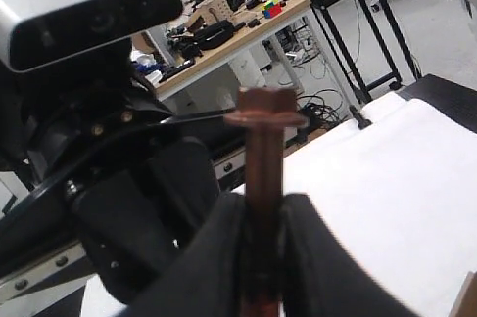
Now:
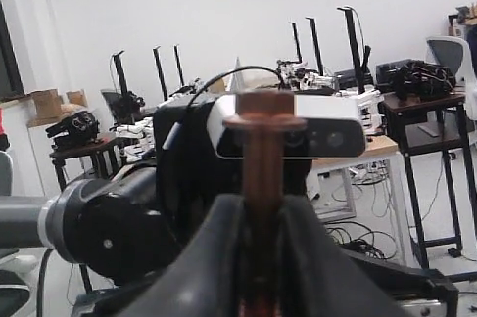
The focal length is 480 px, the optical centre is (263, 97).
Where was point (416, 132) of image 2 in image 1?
out of view
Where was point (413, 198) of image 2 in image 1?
[340, 44]
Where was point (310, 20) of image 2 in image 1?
out of view
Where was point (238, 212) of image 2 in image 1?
on the gripper
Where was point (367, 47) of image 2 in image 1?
out of view
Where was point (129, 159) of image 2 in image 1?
hidden
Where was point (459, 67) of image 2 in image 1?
out of view
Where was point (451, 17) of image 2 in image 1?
out of view
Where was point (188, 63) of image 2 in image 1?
hidden
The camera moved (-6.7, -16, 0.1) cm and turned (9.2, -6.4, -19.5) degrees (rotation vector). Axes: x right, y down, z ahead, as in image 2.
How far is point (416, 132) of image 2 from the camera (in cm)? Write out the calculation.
In image 1: out of view, so can't triangulate
Depth ≈ 225.7 cm
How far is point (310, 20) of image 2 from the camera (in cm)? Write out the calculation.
In image 1: out of view, so can't triangulate
Depth ≈ 346.1 cm
